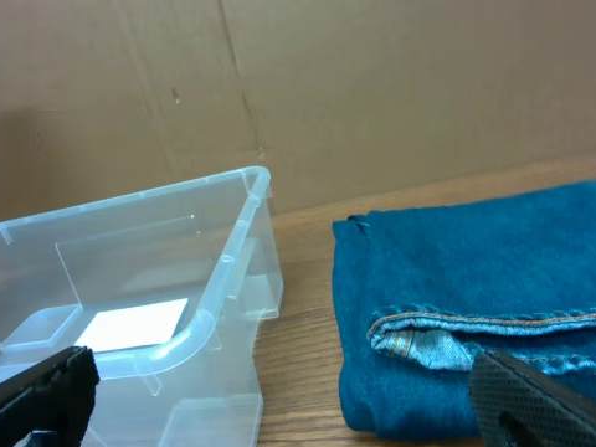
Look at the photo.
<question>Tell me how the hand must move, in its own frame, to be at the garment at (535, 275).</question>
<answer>0.189 metres to the right; 0.089 metres down; 0.186 metres forward.</answer>
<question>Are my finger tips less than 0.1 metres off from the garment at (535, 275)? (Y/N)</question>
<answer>N.</answer>
